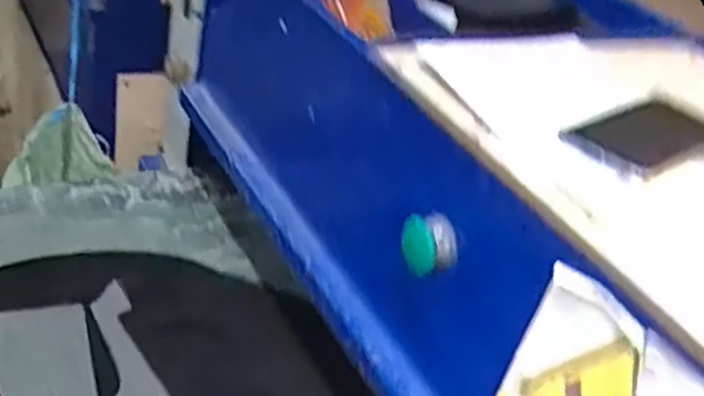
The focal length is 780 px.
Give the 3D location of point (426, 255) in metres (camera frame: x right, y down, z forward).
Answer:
(0.054, 0.042, 0.568)

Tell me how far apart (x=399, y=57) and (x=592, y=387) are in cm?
31.6

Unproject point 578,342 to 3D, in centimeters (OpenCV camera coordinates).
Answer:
(13.6, 8.6, 46.6)

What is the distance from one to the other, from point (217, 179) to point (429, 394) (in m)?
0.488

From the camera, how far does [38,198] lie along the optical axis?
2.995 ft

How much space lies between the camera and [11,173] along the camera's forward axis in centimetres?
154.9

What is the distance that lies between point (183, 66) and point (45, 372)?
20.10 inches

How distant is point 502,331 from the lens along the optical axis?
0.530 metres

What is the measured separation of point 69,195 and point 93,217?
3.9 centimetres

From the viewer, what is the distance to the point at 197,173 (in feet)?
3.372

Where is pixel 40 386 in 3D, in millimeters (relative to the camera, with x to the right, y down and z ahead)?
(-292, 177, 719)

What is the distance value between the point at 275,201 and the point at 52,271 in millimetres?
253

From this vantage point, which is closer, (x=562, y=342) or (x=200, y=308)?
(x=562, y=342)

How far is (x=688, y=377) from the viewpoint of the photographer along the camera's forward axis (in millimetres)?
400

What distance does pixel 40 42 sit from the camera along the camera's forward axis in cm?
247.0

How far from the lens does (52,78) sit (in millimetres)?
2620

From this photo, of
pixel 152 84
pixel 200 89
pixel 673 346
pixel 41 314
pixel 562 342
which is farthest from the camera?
pixel 152 84

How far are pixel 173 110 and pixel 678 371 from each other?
839mm

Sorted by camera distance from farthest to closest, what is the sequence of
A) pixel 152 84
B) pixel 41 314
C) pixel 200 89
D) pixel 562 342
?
pixel 152 84
pixel 200 89
pixel 41 314
pixel 562 342

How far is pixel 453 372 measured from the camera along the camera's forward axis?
1.929 feet

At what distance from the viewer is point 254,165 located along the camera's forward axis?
3.118ft

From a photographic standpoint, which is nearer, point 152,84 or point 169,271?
point 169,271

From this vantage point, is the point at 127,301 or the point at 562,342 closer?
the point at 562,342
